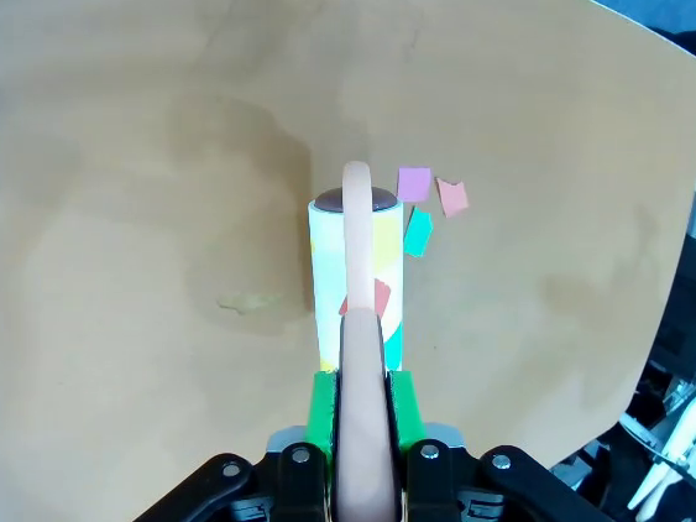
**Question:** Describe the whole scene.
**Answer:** A wrist or hand-held camera looks down at a tan tabletop, with black and green gripper parts at the bottom of the view. A pale cylinder with colored patches and a dark end sits in front of the gripper, beside small purple, pink and teal pieces. Dark and white clutter is visible past the table's edge on the right.

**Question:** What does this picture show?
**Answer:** A gripper with green parts is positioned by a pale, colorful cylinder with a dark top on a tan surface, with small colored pieces nearby.

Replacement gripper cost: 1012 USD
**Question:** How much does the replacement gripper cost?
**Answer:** 1012 USD

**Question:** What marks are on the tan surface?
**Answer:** The tan surface has blurry, darker brownish patches that look like shadows or stains.

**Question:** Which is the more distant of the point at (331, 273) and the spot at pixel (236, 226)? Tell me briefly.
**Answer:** The spot at pixel (236, 226).

